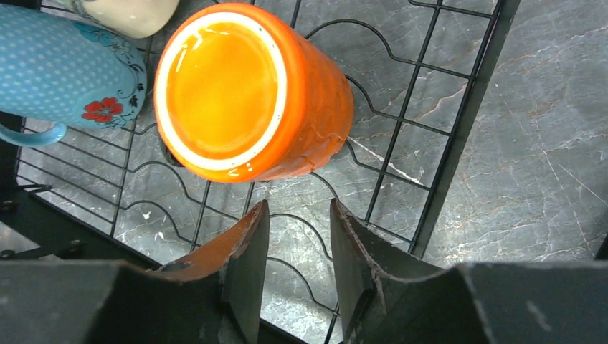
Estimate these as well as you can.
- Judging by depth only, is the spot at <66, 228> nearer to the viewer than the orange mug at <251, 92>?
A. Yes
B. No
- B. No
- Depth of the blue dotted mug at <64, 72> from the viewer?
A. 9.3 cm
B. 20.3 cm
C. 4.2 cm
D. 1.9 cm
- B. 20.3 cm
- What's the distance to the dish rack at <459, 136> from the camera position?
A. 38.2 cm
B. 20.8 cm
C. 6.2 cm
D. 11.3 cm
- B. 20.8 cm
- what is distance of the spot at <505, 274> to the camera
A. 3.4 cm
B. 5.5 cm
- A. 3.4 cm
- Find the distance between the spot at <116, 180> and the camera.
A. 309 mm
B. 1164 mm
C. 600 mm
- A. 309 mm
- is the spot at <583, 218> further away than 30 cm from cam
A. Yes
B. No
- B. No
